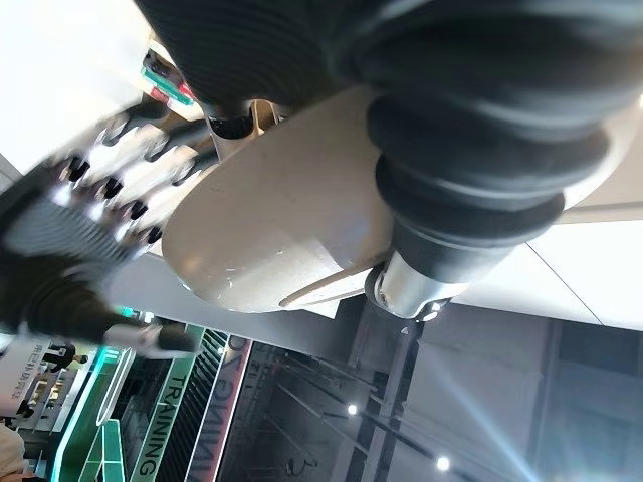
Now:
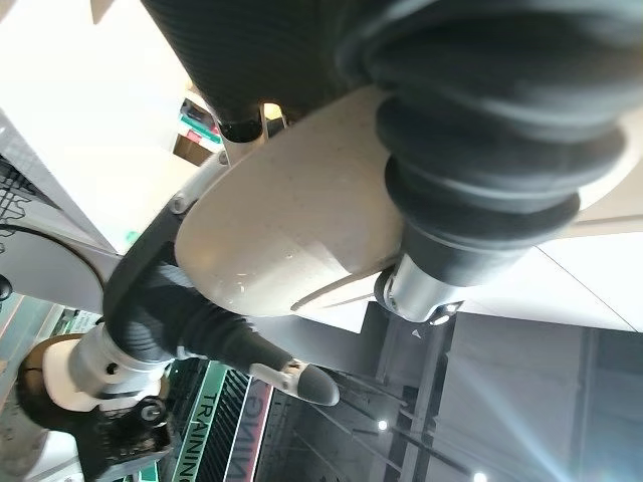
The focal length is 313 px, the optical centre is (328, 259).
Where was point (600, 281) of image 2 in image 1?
[575, 273]
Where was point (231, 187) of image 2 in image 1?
moved
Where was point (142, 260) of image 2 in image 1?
moved
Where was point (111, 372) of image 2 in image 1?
moved
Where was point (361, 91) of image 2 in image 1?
on the gripper
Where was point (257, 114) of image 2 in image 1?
on the gripper
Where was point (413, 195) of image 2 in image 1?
on the gripper
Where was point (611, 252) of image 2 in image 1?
[591, 242]
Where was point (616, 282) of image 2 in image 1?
[590, 274]
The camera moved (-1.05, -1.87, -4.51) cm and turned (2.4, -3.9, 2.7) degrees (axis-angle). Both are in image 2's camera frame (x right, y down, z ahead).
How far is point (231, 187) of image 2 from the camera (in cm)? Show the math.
Same point in image 1: it moved, so can't triangulate
Depth ≈ 9.8 cm
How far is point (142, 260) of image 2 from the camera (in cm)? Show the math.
Same point in image 1: it moved, so can't triangulate
Depth ≈ 17.6 cm
